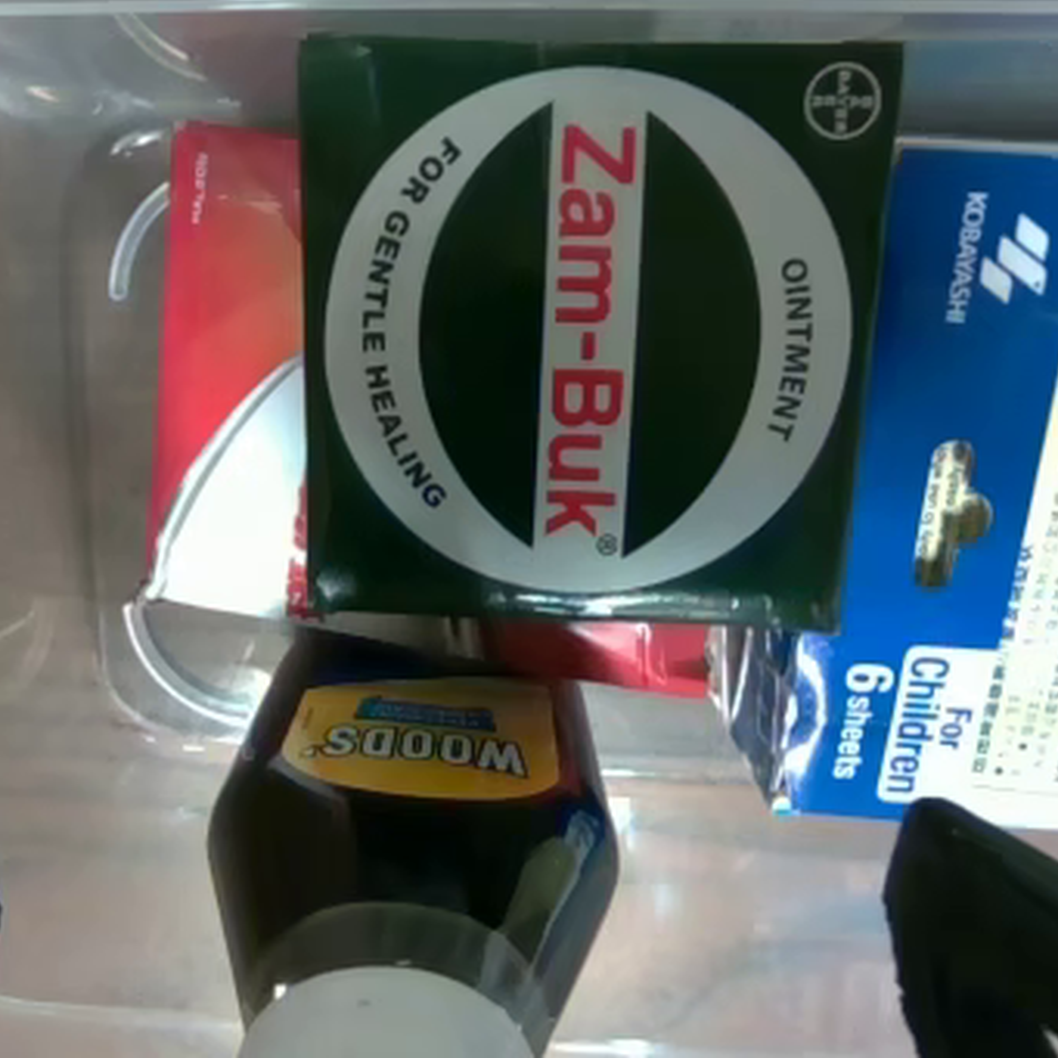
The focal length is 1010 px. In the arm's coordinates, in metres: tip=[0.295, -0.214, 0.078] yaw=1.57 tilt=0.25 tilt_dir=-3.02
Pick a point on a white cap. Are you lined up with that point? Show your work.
White cap: pixel (361, 1013)
Spot straight below the gripper: (412, 744)
Error right in the image ≈ -0.003 m
Error up in the image ≈ -0.012 m
Image right, in the arm's axes = (cos(yaw), sin(yaw)) = (cos(1.57), sin(1.57)) = (0.001, 1.000)
Image up, in the arm's axes = (-sin(yaw), cos(yaw)) = (-1.000, 0.001)
Move = error right × image right + error up × image up = -0.003 × (0.001, 1.000) + (-0.012) × (-1.000, 0.001) = (0.012, -0.003) m
New position = tip + move = (0.295, -0.214) + (0.012, -0.003) = (0.307, -0.217) m
Distance to move = √(0.012² + (-0.003)²) = 0.012 m
Lined up (within 0.02 m)? 0.012 < 0.02, so yes
